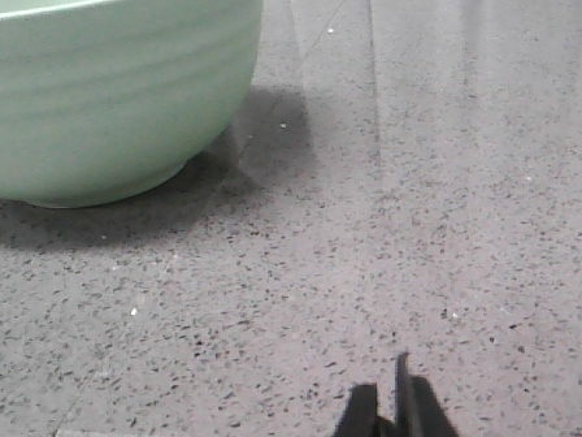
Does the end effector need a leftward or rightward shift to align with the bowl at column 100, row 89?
Left
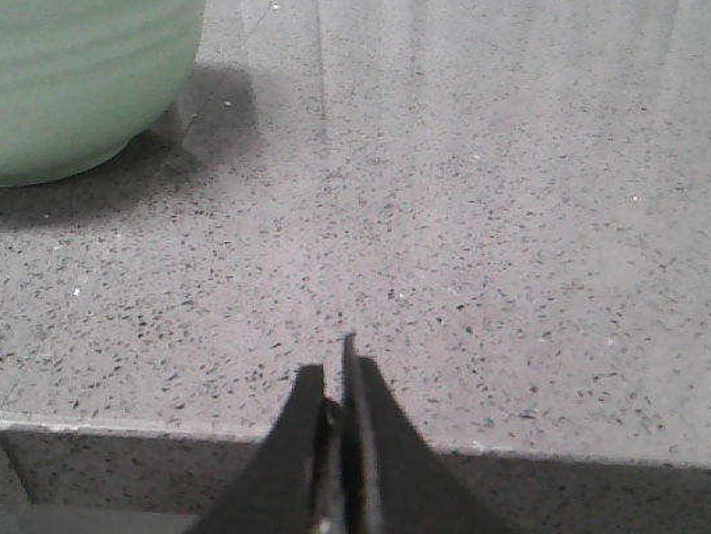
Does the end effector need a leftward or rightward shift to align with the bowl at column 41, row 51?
Left
